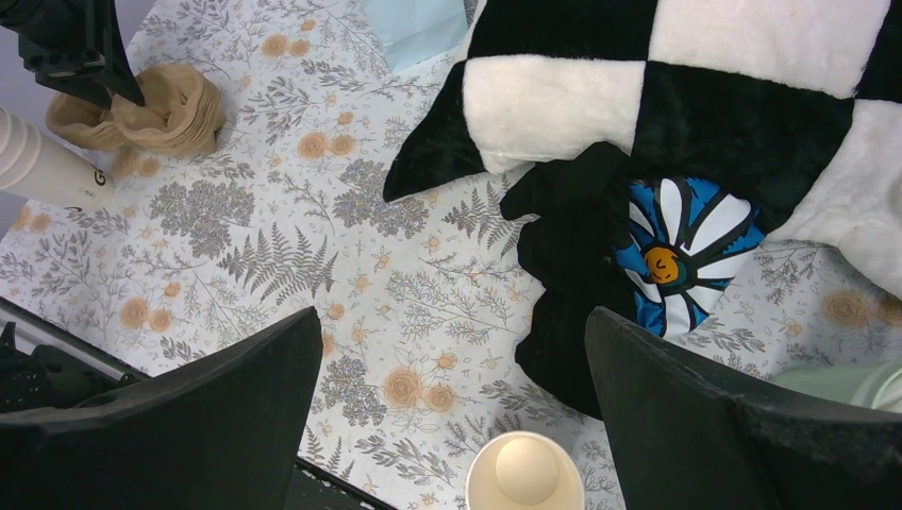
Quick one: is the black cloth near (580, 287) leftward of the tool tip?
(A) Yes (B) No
(B)
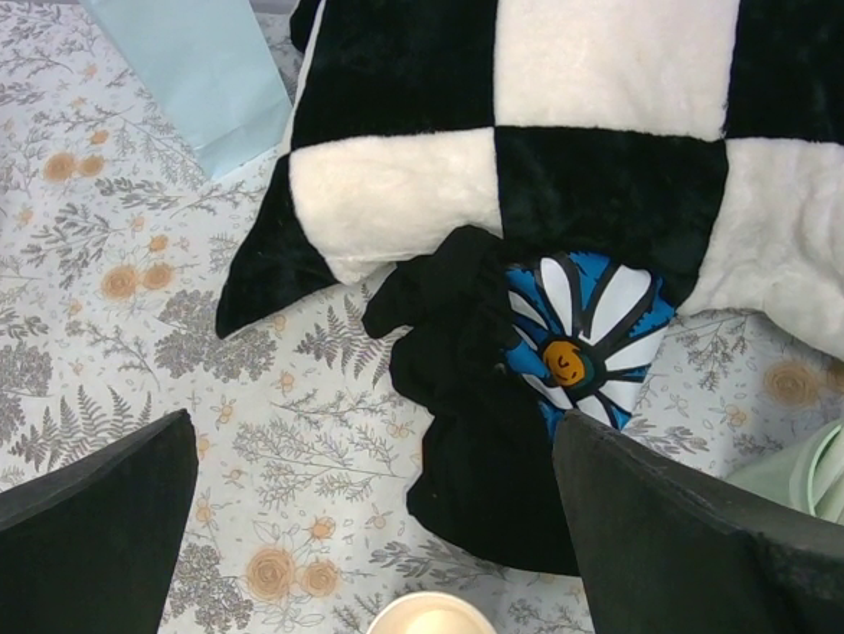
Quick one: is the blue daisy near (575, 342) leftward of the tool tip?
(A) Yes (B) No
(B)
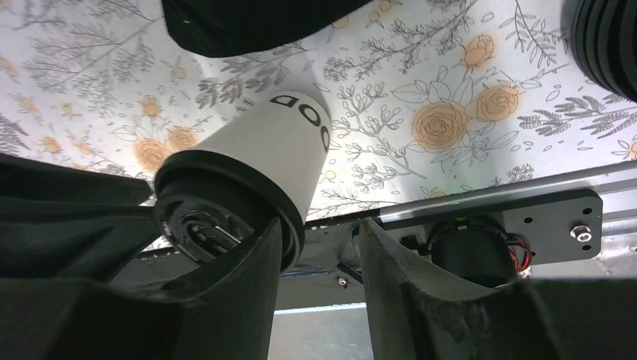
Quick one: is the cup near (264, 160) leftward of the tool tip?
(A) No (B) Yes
(B)
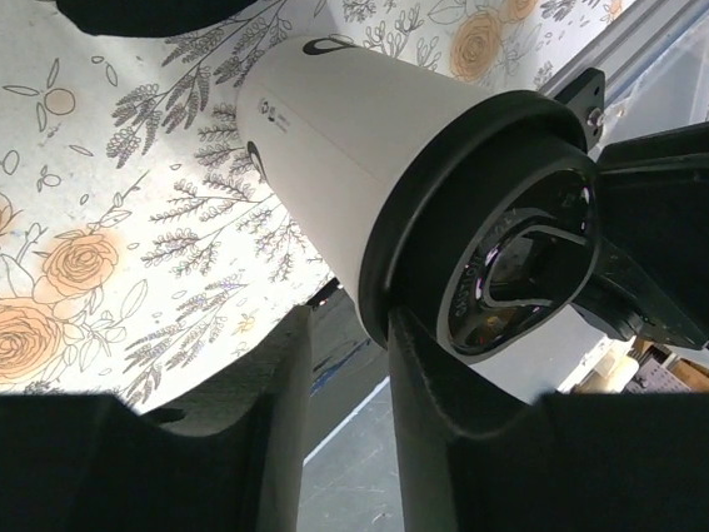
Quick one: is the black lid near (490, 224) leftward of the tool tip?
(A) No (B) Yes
(A)
